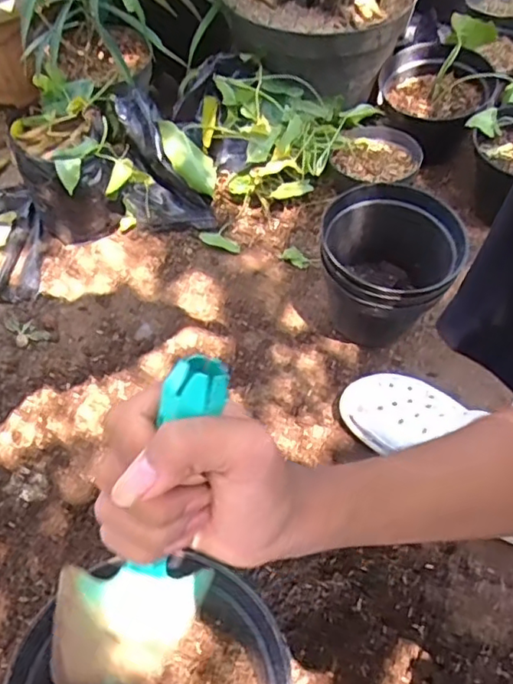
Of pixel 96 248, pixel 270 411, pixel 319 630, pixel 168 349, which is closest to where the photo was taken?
pixel 319 630

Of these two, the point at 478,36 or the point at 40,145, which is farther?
the point at 478,36

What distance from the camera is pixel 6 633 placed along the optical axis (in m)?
0.549

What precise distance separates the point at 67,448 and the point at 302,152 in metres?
0.558

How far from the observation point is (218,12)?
2.930 ft

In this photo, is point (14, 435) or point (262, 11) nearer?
point (14, 435)

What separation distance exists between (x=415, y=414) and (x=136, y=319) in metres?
0.419

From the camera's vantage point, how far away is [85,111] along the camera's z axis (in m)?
0.899

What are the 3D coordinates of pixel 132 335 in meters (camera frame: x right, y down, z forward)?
(-0.177, -0.010, 0.852)

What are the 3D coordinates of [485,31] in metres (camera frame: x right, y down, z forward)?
(0.391, -0.530, 1.002)

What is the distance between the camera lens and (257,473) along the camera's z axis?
0.809ft

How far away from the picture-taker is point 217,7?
885 millimetres

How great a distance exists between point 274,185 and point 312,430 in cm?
40.8

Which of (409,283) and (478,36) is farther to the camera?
(478,36)

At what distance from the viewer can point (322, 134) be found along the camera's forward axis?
90.5 cm

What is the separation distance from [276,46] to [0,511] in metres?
0.757

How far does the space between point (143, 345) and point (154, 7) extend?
0.560m

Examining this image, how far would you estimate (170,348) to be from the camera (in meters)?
0.842

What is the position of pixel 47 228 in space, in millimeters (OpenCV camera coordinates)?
(-340, -184, 966)

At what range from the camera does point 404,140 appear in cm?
93.1

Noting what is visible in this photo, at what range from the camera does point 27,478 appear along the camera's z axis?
0.728 meters

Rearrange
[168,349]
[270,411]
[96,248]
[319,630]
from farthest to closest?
1. [96,248]
2. [168,349]
3. [270,411]
4. [319,630]

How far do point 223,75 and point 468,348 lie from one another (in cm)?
62.7
